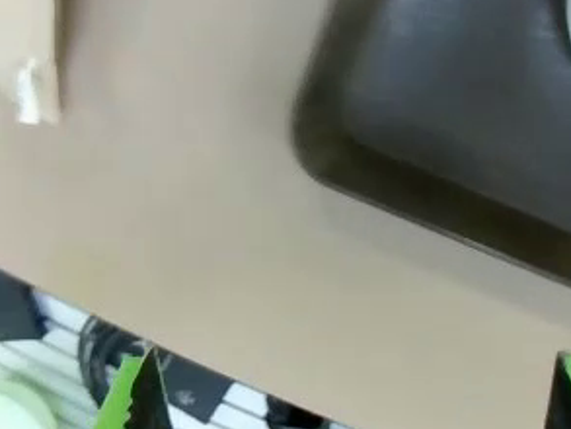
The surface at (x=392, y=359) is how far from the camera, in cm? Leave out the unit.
40.9
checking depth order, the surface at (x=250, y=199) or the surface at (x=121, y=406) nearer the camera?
surface at (x=121, y=406)
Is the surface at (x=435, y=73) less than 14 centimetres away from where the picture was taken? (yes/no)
No.
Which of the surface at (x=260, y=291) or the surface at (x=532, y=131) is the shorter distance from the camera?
surface at (x=532, y=131)
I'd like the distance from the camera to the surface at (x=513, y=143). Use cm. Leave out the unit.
33.9
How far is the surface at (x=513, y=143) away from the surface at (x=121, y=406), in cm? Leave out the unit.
27.0
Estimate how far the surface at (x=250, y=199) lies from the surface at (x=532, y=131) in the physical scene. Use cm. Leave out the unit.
15.6
